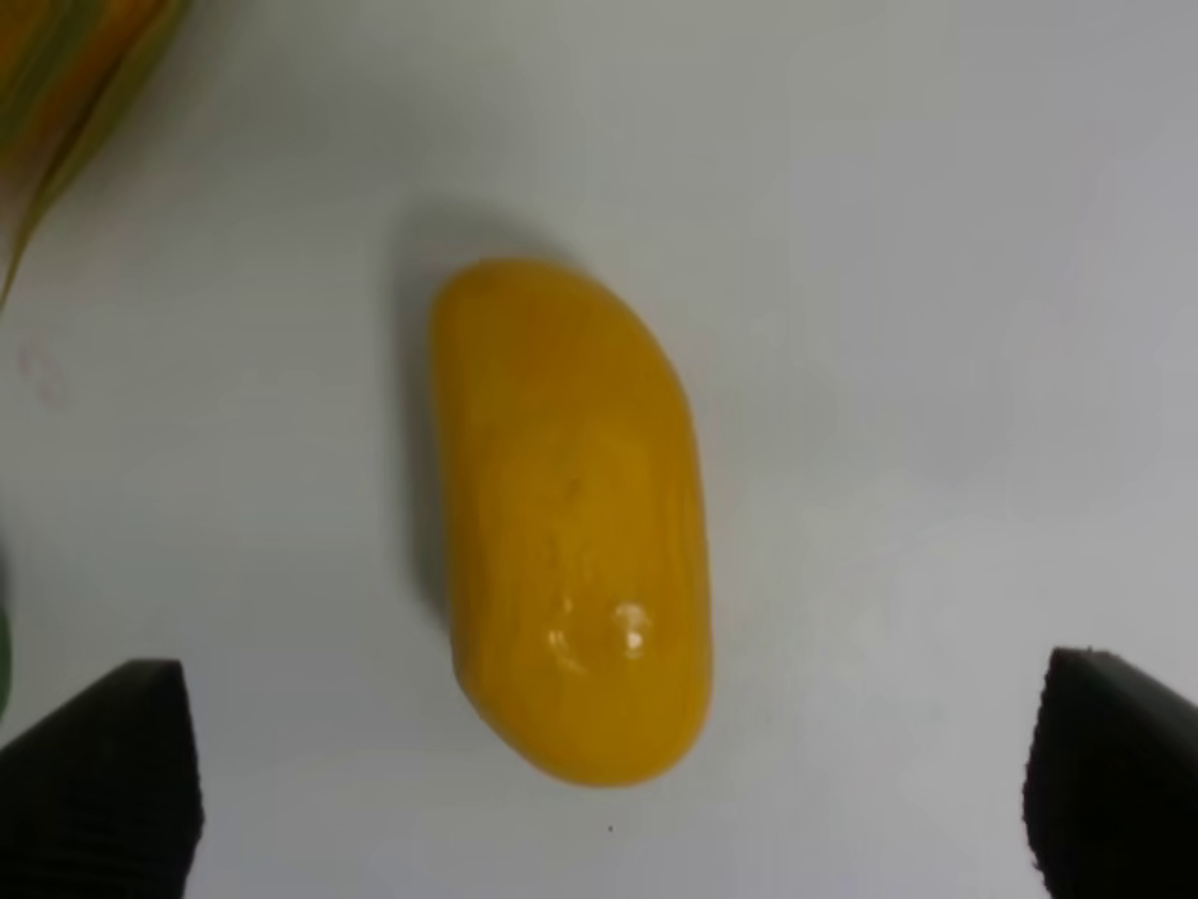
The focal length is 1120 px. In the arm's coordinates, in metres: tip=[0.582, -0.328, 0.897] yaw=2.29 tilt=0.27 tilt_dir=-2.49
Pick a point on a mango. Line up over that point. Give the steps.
Mango: at (581, 609)
Where the gripper would land: (604, 536)
Offset right in the image ≈ -0.005 m
Offset up in the image ≈ -0.014 m
Image right, in the arm's axes = (cos(yaw), sin(yaw)) = (cos(2.29), sin(2.29)) = (-0.659, 0.752)
Image up, in the arm's axes = (-sin(yaw), cos(yaw)) = (-0.752, -0.659)
Move = offset right * image right + offset up * image up = -0.005 * (-0.659, 0.752) + (-0.014) * (-0.752, -0.659) = (0.014, 0.005) m
Goal = tip + move = (0.582, -0.328) + (0.014, 0.005) = (0.596, -0.323) m
Distance to move = sqrt(0.014^2 + 0.005^2) = 0.015 m
Lined up to begin with (within 0.02 m)? 0.015 < 0.02, so yes
